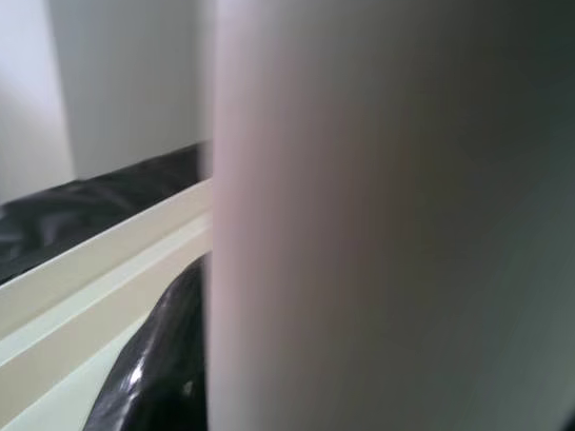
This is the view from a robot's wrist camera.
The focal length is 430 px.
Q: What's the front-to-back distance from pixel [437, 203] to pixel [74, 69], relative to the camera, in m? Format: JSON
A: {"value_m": 0.781}
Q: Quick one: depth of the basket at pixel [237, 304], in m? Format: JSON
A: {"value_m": null}
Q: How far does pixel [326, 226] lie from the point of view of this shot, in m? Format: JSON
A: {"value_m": 0.052}
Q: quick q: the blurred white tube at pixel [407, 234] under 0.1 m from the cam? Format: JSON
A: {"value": true}
